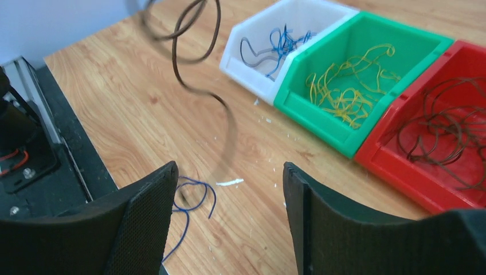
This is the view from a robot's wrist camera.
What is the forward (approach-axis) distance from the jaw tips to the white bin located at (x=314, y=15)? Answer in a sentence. In the gripper's forward direction, the gap from the tips to the white bin located at (x=314, y=15) measures 0.325 metres.
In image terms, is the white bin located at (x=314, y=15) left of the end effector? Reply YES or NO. NO
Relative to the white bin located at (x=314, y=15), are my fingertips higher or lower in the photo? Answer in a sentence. In the photo, the fingertips appear lower than the white bin located at (x=314, y=15).
